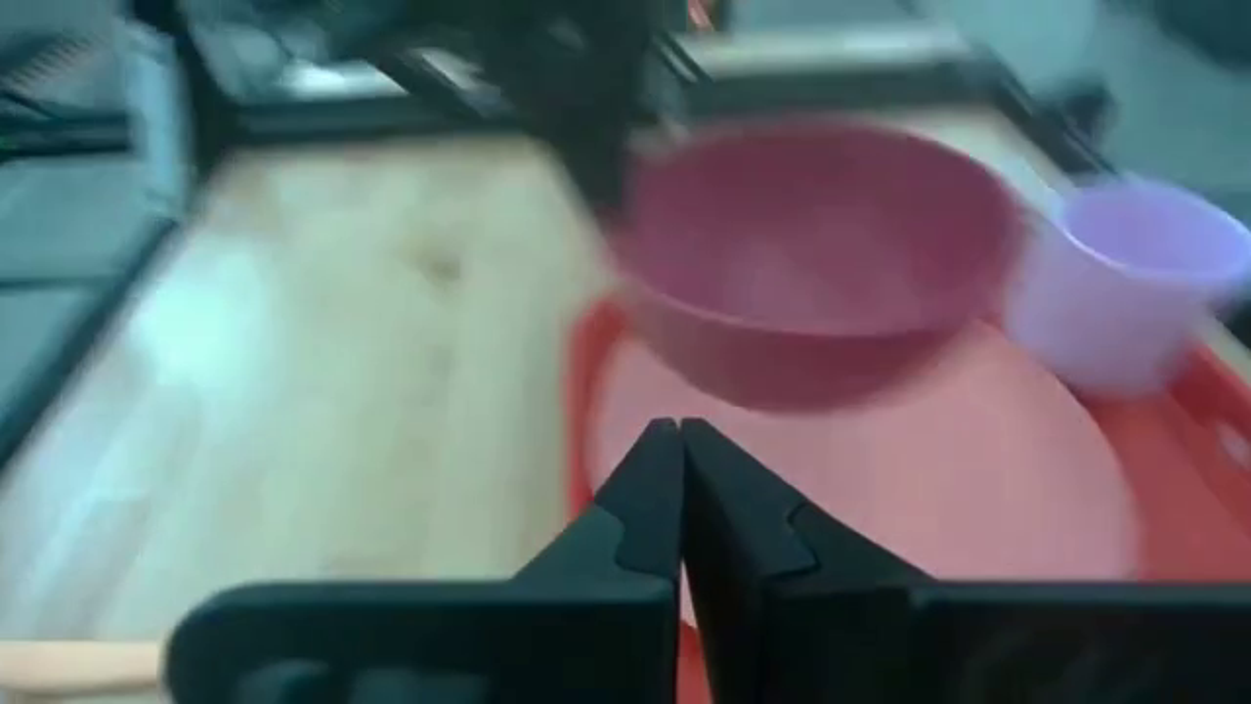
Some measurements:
Suppose someone pokes the cup so it slides left in the picture; does it go toward the centre or away from the centre of the frame?
A: away from the centre B: toward the centre
B: toward the centre

If air were blown at the pink bowl at [814, 243] from the photo's middle outward, which way would the pink bowl at [814, 243] be pushed, right or left?
A: left B: right
B: right

